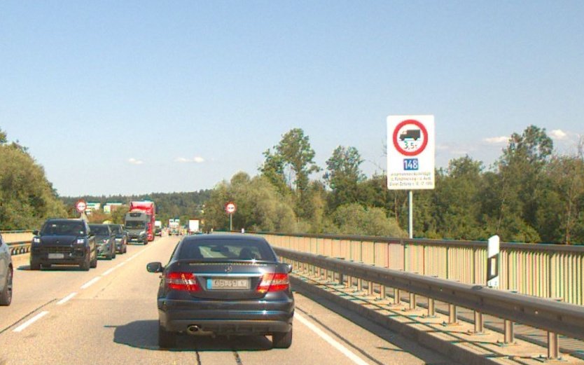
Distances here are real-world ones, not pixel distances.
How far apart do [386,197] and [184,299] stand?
12227 mm

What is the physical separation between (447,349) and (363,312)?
624cm

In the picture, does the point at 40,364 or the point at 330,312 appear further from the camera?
the point at 330,312

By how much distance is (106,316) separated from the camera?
761 inches

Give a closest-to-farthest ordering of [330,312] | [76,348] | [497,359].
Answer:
1. [497,359]
2. [76,348]
3. [330,312]

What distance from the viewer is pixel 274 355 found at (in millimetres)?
13763

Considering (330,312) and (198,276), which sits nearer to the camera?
(198,276)

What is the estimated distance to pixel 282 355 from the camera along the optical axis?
542 inches

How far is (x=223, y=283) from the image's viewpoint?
12876 millimetres

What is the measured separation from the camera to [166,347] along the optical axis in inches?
524

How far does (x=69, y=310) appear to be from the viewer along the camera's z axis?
2078 centimetres

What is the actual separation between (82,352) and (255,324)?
2.35m

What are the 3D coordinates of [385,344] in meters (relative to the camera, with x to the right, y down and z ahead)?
(1.25, 2.07, 15.27)

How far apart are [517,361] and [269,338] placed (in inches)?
116

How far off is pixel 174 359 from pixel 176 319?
53 cm

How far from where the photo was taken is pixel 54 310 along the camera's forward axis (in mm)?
20745

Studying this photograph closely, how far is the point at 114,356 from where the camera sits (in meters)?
13.3

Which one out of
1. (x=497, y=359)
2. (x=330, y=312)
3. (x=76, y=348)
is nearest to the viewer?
(x=497, y=359)

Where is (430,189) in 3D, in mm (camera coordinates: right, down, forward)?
(2960, 156, 24686)

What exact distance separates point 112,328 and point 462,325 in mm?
5197

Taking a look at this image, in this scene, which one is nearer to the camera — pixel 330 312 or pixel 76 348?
pixel 76 348

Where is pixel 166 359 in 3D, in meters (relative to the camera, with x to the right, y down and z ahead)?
(-1.47, 1.97, 13.13)

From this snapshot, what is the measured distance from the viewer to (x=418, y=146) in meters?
24.8
